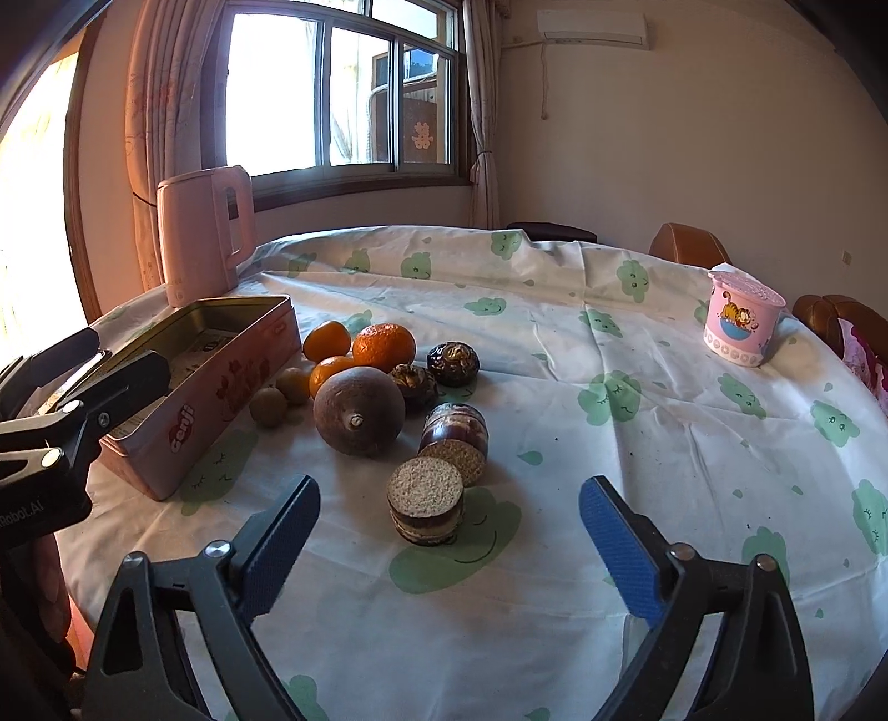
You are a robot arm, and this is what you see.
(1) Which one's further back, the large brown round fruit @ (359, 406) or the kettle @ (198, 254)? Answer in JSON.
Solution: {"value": "kettle"}
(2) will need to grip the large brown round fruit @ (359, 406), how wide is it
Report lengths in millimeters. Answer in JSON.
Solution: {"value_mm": 48}
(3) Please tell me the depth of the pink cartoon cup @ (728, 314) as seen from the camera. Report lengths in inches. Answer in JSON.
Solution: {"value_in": 10.4}
